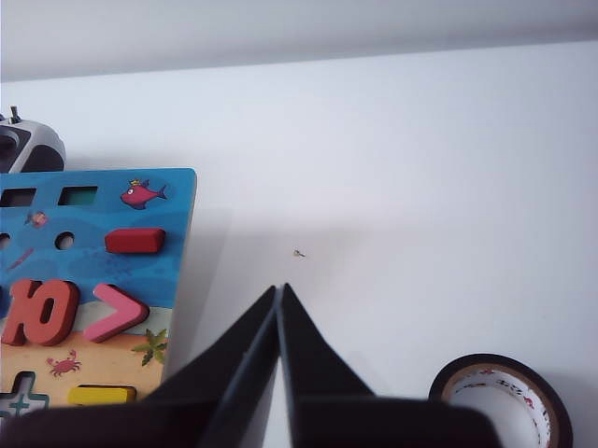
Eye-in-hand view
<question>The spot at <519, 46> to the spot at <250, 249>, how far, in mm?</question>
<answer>~356 millimetres</answer>
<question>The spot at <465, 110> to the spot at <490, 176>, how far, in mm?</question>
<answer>~88 millimetres</answer>
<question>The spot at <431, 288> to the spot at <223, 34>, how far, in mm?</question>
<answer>~404 millimetres</answer>
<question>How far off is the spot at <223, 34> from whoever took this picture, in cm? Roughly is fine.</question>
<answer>~51 centimetres</answer>
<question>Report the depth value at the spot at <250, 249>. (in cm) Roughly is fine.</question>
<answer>~31 centimetres</answer>
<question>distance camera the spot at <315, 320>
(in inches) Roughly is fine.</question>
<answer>~11 inches</answer>
